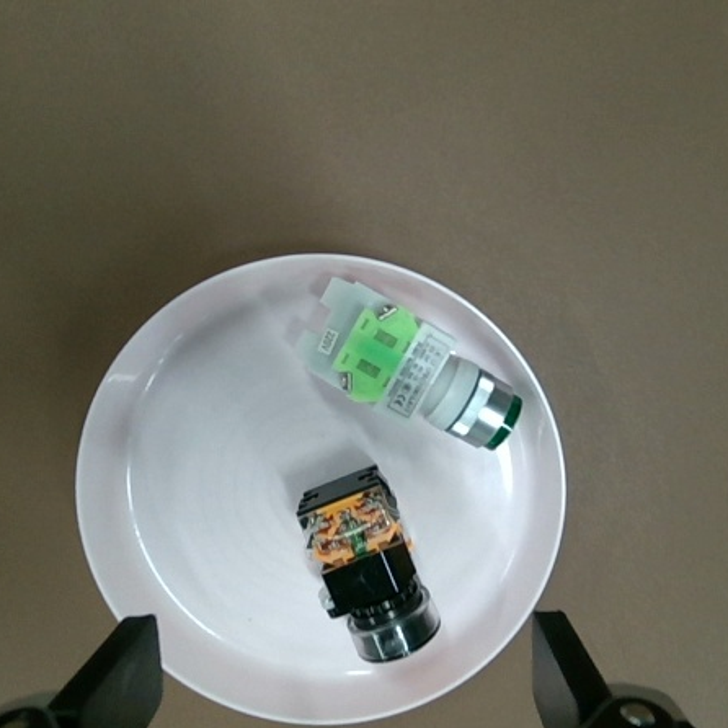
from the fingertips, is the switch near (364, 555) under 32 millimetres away Nope
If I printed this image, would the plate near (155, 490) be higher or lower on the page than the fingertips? Higher
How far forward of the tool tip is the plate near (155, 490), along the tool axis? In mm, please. 89 millimetres
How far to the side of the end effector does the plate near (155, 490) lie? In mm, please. Left 80 millimetres
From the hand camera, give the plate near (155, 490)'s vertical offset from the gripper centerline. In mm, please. Up 11 millimetres
